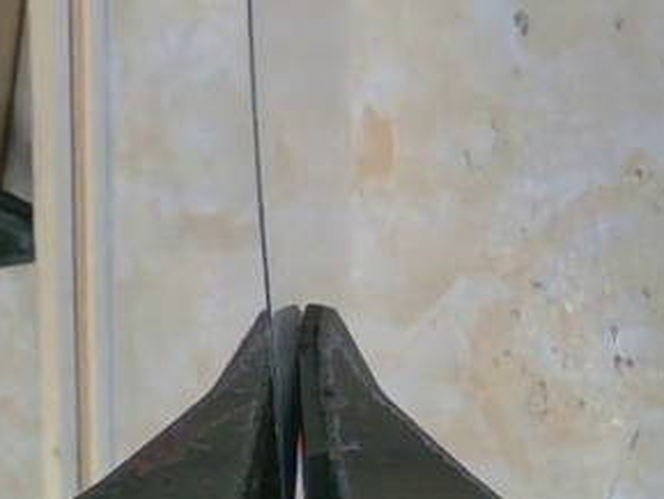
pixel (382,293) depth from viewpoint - 28.1cm
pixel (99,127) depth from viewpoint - 36.7cm
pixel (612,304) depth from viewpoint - 23.0cm
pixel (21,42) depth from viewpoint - 39.9cm
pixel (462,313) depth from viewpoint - 26.2cm
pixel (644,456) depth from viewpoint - 23.1cm
